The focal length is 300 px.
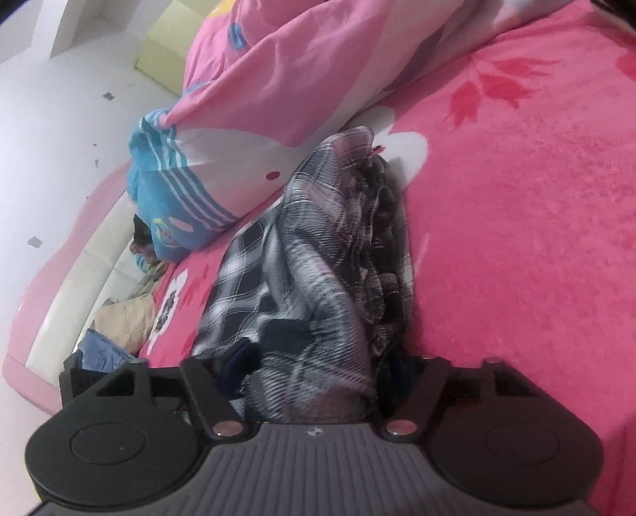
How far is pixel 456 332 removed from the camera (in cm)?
12.2

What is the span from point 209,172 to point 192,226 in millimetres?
180

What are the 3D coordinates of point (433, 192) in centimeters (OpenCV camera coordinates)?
(8.2, -5.6, 19.0)

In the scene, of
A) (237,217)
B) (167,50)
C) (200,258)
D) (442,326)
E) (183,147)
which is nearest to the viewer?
(442,326)

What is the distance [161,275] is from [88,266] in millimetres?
478

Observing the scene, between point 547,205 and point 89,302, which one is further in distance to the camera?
point 89,302

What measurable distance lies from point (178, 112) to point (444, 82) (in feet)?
1.07

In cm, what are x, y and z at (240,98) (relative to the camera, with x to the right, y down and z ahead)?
(-8.6, -20.1, 29.1)

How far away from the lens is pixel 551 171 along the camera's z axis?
0.386ft

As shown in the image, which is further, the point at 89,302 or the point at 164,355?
the point at 89,302

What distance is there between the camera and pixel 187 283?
668mm

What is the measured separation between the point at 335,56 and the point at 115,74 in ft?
8.07

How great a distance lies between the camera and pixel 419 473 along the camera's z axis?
0.04m

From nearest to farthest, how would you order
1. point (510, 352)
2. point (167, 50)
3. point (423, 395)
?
point (423, 395), point (510, 352), point (167, 50)

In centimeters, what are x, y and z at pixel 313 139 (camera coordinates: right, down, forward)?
(-0.3, -16.7, 34.5)

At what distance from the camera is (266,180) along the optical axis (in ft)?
1.36

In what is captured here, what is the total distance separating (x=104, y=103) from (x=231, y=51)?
189.2 centimetres

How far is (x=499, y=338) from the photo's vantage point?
0.10 meters

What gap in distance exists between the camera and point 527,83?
0.16m

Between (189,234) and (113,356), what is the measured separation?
0.42m

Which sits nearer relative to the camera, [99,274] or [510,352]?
[510,352]

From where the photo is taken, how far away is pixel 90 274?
43.74 inches

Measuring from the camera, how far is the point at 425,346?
13.2 cm
